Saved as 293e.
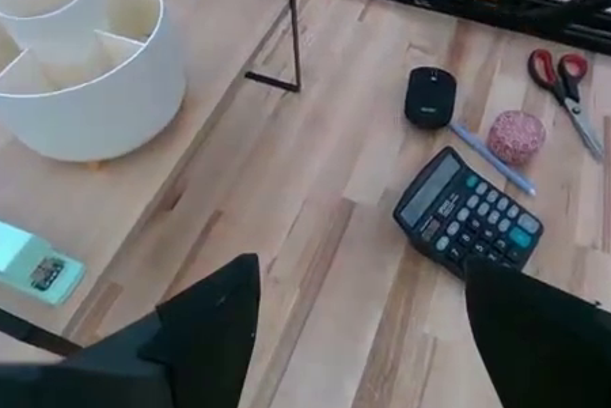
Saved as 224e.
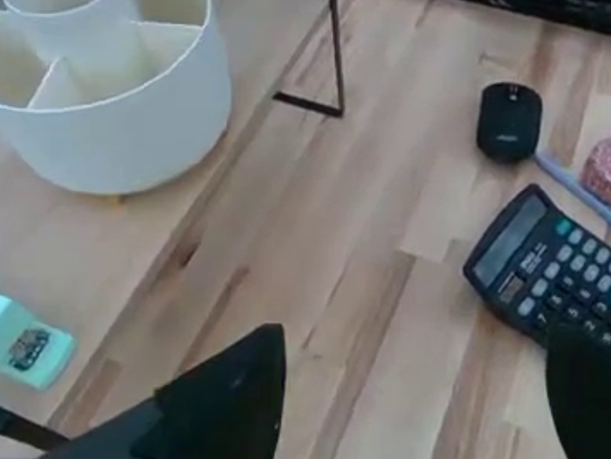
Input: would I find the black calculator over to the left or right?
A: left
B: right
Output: B: right
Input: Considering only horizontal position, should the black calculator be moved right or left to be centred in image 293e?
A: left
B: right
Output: A: left
